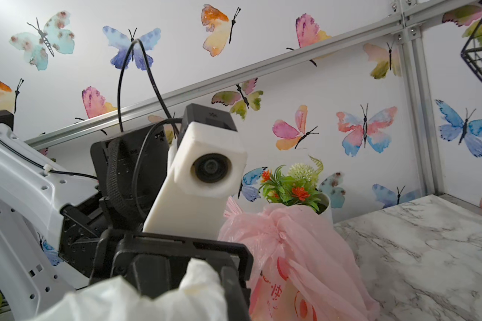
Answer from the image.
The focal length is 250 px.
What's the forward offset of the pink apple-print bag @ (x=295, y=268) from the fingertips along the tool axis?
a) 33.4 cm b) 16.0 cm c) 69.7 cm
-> b)
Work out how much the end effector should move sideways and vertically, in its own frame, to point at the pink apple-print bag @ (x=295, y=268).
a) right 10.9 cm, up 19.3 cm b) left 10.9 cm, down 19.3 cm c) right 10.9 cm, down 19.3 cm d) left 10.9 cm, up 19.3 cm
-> c)
